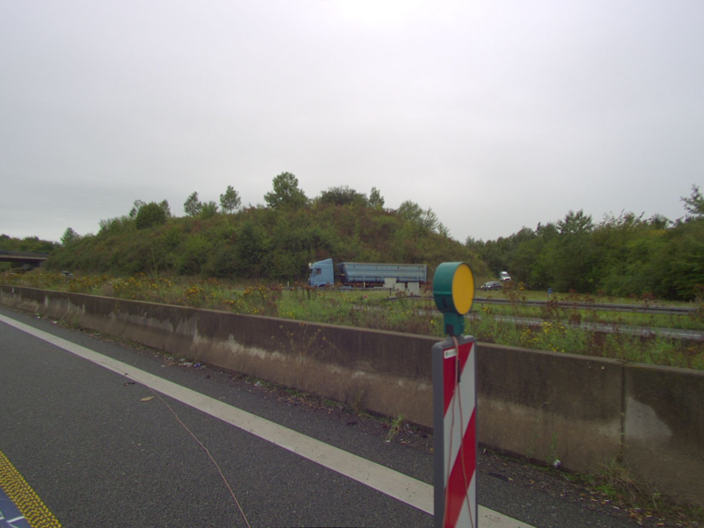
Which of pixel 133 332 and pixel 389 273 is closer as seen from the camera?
pixel 133 332

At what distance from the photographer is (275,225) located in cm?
7001

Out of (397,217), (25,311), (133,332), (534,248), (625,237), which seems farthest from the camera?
(397,217)

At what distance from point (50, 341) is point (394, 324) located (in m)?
7.63

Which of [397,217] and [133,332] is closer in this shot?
[133,332]

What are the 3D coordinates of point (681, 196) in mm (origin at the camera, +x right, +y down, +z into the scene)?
(23833, -4767, 33173)

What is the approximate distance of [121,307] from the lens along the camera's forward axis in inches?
366

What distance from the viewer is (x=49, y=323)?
12.0 meters

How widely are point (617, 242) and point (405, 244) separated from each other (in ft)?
105

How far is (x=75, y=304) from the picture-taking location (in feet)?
37.9

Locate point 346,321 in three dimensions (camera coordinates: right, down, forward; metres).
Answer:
(-0.08, 0.66, 5.24)

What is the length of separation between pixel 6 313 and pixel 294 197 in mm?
64705

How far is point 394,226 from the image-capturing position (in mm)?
72174

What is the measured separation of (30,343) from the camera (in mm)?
8466

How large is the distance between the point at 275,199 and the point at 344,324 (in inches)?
2918

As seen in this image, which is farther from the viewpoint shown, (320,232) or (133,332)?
(320,232)

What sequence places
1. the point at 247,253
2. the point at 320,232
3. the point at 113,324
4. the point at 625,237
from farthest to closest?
1. the point at 320,232
2. the point at 247,253
3. the point at 625,237
4. the point at 113,324

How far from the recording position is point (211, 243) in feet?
216

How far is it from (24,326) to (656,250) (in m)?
37.7

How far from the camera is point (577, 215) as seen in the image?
41.1m

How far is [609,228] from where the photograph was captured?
3896cm

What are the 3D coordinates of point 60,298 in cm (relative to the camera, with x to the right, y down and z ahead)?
(-858, 99, 1249)

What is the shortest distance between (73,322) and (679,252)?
3285 cm
